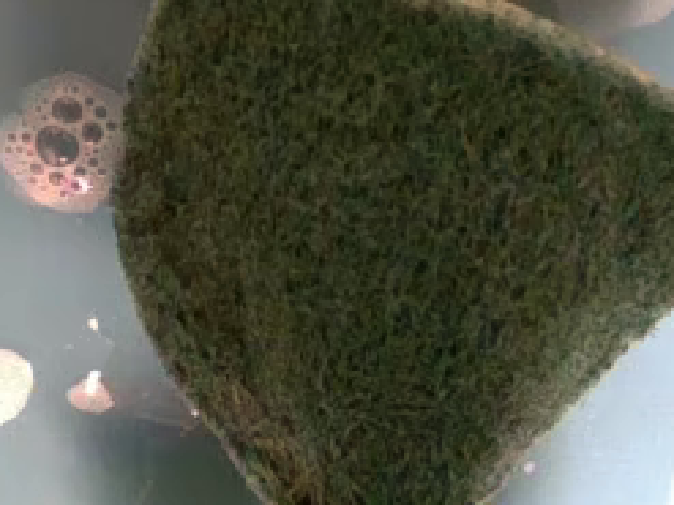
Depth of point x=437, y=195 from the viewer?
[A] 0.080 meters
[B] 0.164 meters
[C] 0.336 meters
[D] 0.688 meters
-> [A] 0.080 meters
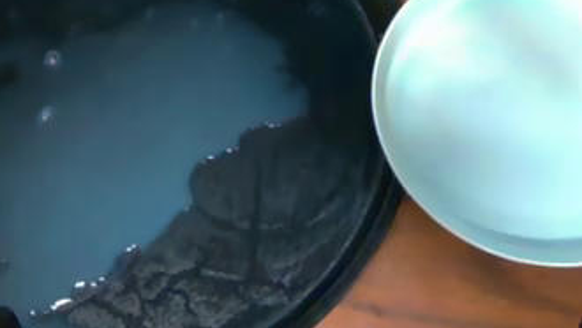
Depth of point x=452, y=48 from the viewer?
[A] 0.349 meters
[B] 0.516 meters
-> [A] 0.349 meters
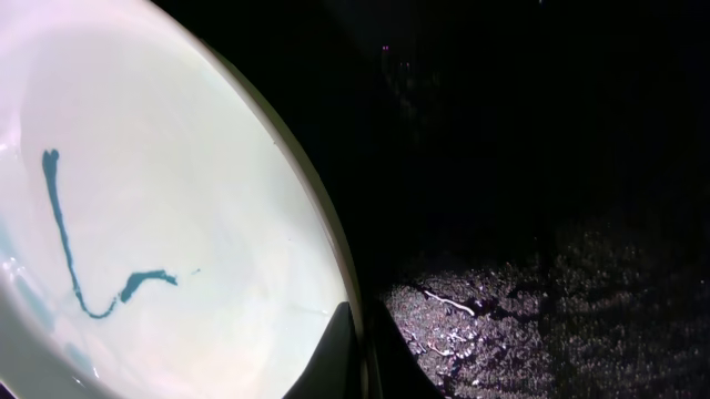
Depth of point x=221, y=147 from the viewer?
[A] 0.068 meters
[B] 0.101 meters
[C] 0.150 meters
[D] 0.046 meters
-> [B] 0.101 meters
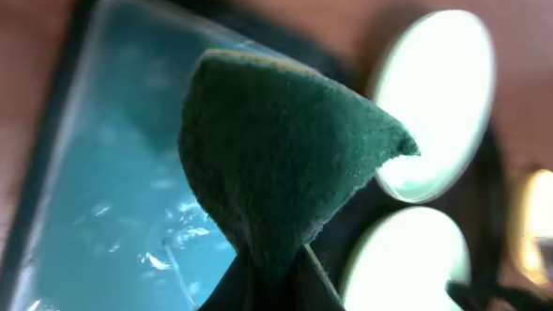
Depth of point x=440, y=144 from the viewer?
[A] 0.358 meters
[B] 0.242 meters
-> [A] 0.358 meters
